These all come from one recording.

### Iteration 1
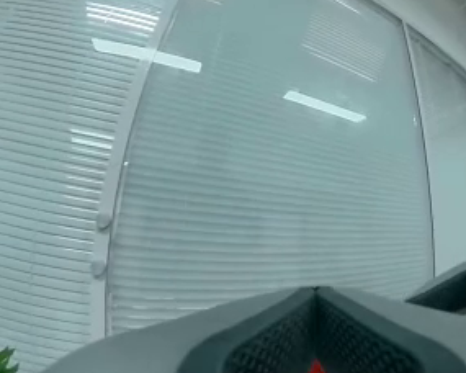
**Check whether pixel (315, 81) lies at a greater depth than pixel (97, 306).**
Yes


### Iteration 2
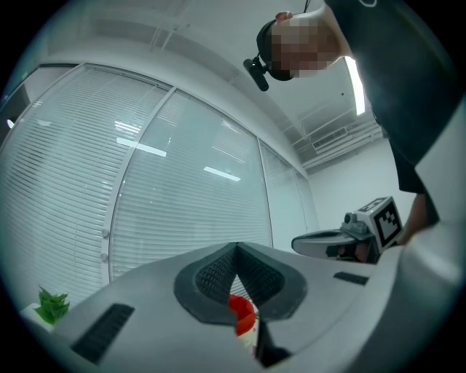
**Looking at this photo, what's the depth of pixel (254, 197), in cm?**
Approx. 96.5 cm

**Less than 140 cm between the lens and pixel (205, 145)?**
Yes

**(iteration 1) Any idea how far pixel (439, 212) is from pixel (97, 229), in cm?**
Approx. 123.9 cm

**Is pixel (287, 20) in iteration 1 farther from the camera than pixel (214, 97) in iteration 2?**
No

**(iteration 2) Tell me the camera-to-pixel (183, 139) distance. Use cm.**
Approx. 67.9 cm

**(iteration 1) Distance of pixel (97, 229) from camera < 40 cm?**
No

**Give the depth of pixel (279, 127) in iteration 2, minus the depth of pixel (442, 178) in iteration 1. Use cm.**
150.4 cm

